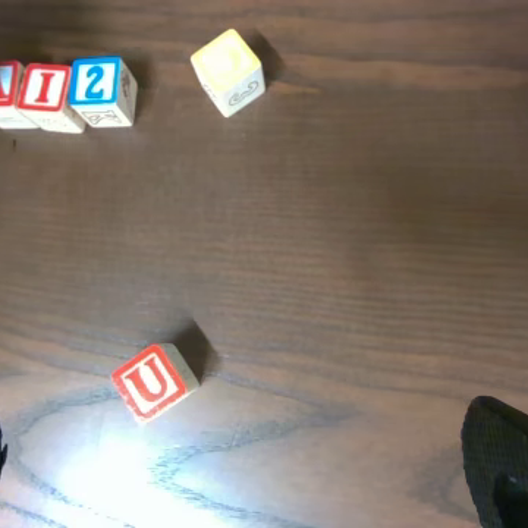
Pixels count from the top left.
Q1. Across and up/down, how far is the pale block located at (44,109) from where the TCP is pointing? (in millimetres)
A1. Left: 105 mm, up: 38 mm.

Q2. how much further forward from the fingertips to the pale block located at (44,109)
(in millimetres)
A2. 213 mm.

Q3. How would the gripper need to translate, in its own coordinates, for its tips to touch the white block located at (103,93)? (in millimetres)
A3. Left: 70 mm, up: 47 mm, forward: 212 mm.

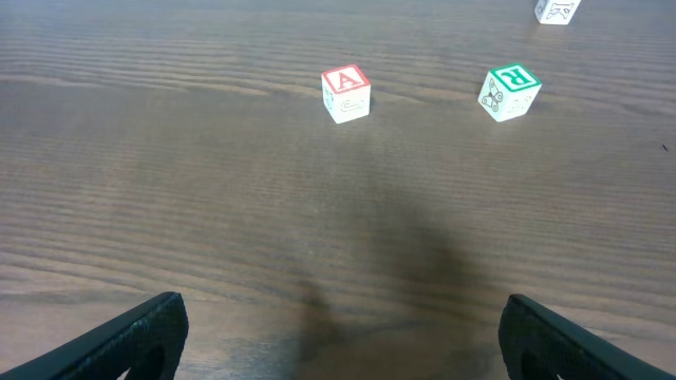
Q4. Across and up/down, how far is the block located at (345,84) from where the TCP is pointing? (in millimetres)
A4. Right: 4 mm, up: 30 mm.

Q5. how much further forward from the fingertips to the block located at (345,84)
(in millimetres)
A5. 196 mm.

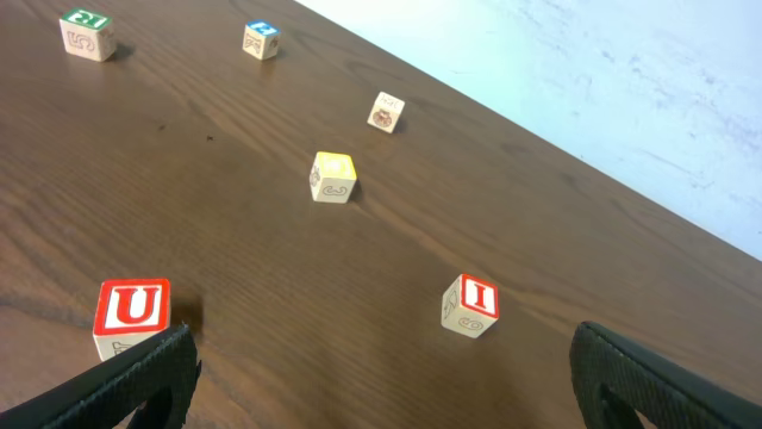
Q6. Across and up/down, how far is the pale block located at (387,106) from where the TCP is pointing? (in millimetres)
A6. Right: 9 mm, up: 2 mm.

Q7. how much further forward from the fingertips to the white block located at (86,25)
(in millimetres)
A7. 291 mm.

